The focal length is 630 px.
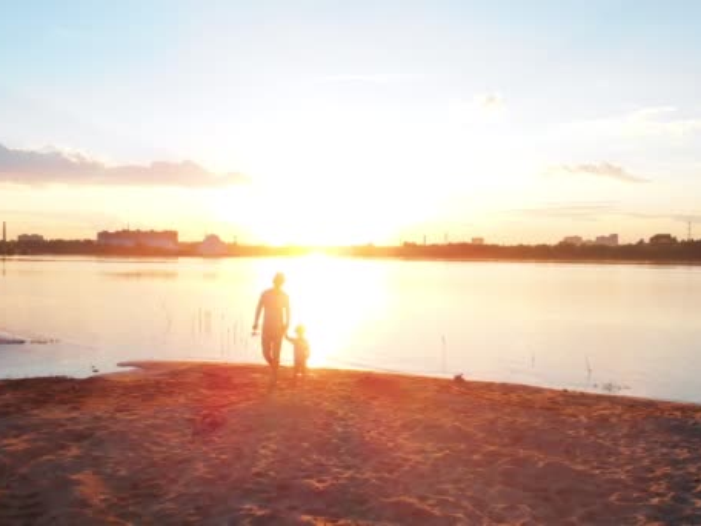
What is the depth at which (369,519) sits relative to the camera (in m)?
7.21

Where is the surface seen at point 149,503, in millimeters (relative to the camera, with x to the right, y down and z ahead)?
(-2394, 2873, 7499)

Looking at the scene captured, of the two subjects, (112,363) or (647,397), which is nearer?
(647,397)

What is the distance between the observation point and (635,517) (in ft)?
24.1

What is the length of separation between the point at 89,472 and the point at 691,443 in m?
9.21

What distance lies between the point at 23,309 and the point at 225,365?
24.1 meters

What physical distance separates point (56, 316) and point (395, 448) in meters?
30.1

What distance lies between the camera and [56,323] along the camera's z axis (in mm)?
31577

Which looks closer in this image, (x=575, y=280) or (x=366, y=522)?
(x=366, y=522)

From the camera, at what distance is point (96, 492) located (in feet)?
25.1

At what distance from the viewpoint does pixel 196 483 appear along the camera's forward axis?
810 centimetres

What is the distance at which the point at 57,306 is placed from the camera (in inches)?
1556

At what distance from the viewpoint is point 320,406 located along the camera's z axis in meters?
12.1

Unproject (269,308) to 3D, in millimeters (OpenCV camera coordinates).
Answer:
(-1712, 965, 13328)

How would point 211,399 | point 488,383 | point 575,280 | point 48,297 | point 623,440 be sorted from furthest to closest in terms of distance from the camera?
point 575,280
point 48,297
point 488,383
point 211,399
point 623,440

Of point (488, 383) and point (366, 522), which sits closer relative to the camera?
point (366, 522)

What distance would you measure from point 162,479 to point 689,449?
8008 mm

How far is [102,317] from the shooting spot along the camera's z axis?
34.6m

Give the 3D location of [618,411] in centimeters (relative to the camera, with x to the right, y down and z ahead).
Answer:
(547, 303, 1280)

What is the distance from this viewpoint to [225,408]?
1185 centimetres

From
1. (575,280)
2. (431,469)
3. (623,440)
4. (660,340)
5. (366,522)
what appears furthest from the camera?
(575,280)

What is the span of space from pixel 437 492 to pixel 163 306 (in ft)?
119

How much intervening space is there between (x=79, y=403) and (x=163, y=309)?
28.2 meters
